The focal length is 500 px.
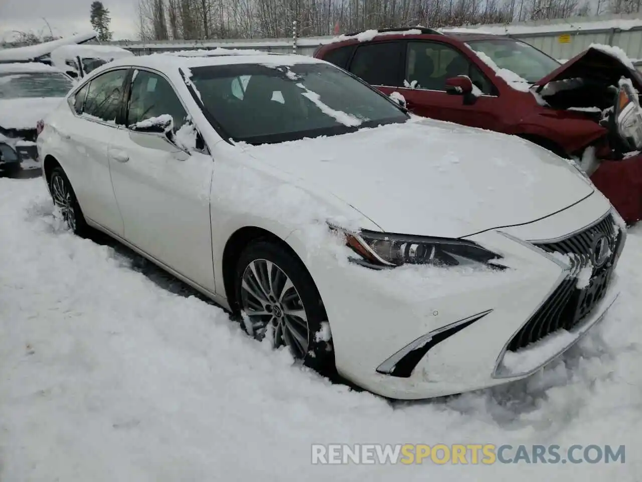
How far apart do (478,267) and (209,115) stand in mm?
1750

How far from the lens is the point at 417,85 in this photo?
5.44m

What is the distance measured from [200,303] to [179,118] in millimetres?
1113

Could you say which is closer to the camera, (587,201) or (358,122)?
(587,201)

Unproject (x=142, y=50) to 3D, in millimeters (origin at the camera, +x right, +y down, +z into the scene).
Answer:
(-8682, -9217, 24078)

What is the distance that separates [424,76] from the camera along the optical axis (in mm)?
5422

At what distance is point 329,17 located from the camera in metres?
30.5

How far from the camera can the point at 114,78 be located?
379 cm

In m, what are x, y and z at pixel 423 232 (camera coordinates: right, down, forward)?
(0.42, -0.04, 2.02)

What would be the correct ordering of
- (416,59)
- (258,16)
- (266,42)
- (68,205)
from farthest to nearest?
1. (258,16)
2. (266,42)
3. (416,59)
4. (68,205)

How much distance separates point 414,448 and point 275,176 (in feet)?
4.49

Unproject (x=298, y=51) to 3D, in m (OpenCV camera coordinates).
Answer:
(-0.82, -6.79, 17.84)

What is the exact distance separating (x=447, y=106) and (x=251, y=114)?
2.78 meters

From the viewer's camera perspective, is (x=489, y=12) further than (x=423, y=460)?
Yes

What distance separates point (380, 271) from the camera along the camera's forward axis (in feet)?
6.53

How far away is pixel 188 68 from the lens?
3.18 metres

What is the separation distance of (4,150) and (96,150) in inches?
142

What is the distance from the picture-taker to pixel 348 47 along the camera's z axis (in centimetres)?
603

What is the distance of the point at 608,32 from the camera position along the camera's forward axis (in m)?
11.9

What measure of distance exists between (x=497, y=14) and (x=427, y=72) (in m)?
25.6

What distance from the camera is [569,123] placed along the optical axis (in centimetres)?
422

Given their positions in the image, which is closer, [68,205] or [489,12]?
[68,205]

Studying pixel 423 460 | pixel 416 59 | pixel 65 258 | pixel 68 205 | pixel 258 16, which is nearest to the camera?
pixel 423 460
